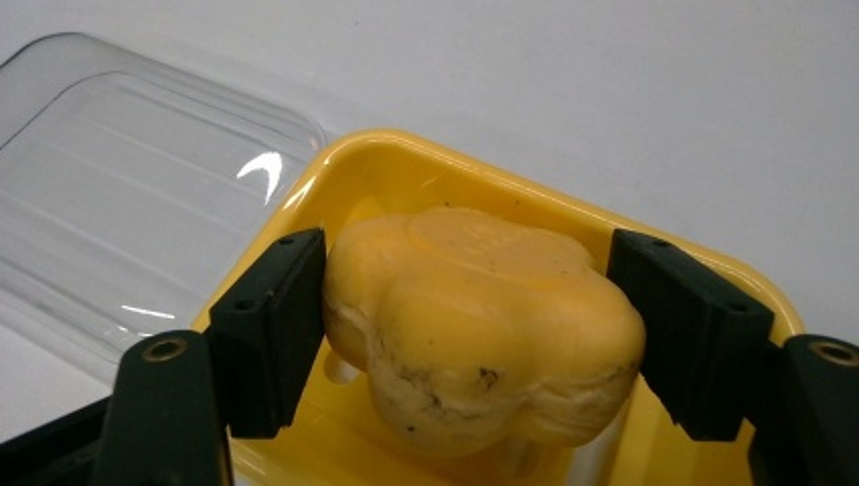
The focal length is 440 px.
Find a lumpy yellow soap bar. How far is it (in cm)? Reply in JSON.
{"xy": [491, 333], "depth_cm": 6.7}
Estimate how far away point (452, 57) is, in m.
0.188
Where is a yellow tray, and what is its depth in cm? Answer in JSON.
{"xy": [383, 173], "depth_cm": 13.0}
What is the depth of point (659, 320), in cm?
7.8
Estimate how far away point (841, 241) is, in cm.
14.8
